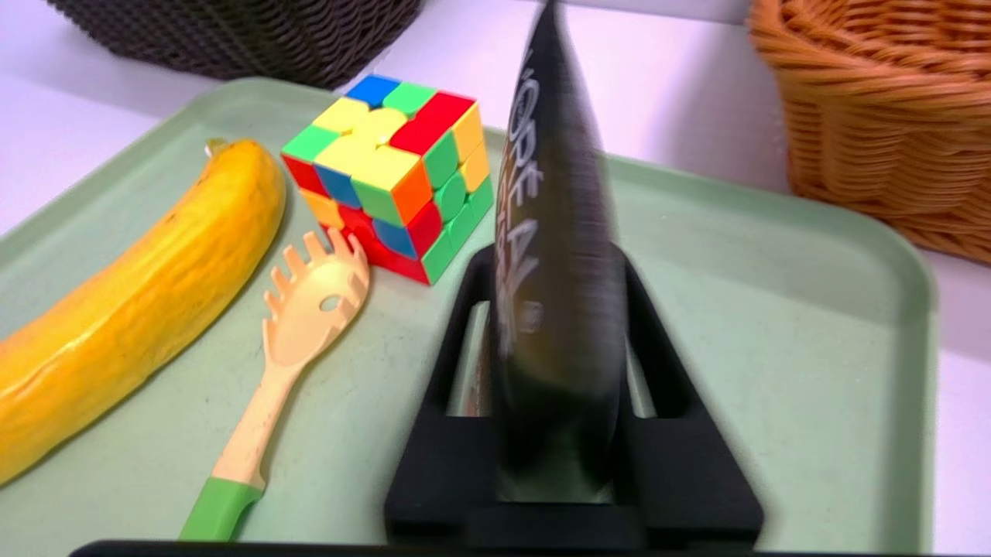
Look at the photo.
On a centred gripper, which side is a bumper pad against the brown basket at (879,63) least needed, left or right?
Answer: left
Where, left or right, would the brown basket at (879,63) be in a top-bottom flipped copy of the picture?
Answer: right
